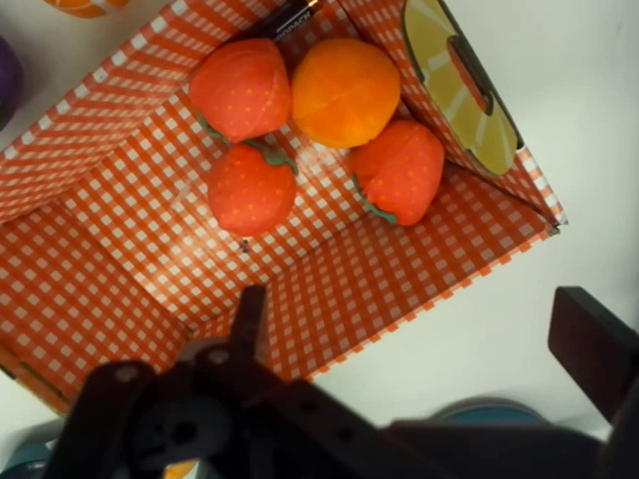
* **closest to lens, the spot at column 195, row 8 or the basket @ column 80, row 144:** the spot at column 195, row 8
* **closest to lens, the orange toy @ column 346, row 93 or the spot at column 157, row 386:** the spot at column 157, row 386
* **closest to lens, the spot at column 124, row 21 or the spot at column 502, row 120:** the spot at column 502, row 120
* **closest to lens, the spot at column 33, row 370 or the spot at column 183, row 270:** the spot at column 33, row 370
